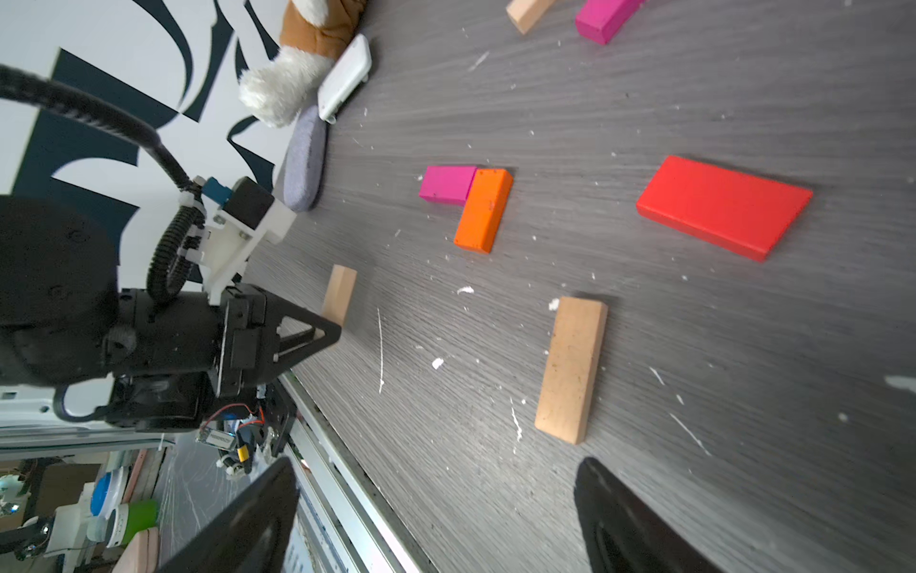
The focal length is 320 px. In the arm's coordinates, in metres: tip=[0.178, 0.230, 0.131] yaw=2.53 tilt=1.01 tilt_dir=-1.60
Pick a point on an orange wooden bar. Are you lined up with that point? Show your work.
Orange wooden bar: at (483, 210)
Going straight down, the gripper lands at: (575, 442)
Gap right in the picture ≈ -0.050 m
Gap up in the picture ≈ 0.150 m
Picture right, in the arm's axes = (cos(yaw), sin(yaw)) = (cos(2.53), sin(2.53)) = (-0.819, 0.574)
Picture up, in the arm's axes = (-sin(yaw), cos(yaw)) = (-0.574, -0.819)
Move = gap right × picture right + gap up × picture up = -0.050 × (-0.819, 0.574) + 0.150 × (-0.574, -0.819) = (-0.045, -0.152) m
Target = tip + move = (0.178, 0.230) + (-0.045, -0.152) = (0.133, 0.078) m
Distance to move = √((-0.045)² + (-0.152)²) = 0.159 m
Lined up (within 0.02 m)? 0.159 ≥ 0.02, so no
